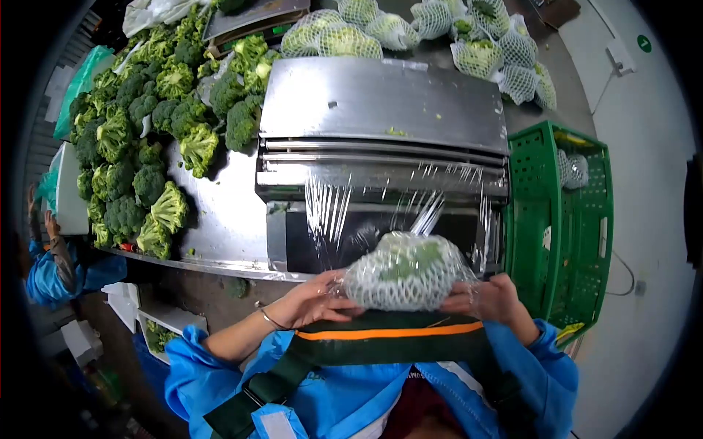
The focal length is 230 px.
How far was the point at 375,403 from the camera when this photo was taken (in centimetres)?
13.4

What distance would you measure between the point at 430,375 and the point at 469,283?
0.154 m

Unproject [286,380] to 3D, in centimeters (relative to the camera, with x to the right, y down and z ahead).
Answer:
(-6.9, 16.0, 16.1)

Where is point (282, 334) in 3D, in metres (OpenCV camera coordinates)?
(-0.106, 0.168, 0.264)

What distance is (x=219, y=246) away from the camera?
1.757 feet

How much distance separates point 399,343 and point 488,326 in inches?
4.51

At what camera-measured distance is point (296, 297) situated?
264 millimetres

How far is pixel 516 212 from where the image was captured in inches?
18.97

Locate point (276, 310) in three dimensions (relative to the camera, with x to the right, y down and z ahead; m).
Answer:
(-0.112, 0.133, 0.272)

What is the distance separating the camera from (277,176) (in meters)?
0.379

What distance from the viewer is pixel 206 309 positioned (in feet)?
4.557

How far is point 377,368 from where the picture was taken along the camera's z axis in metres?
0.192

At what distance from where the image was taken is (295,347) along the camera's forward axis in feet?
0.662

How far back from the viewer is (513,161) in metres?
0.475

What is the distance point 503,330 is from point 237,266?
588 millimetres
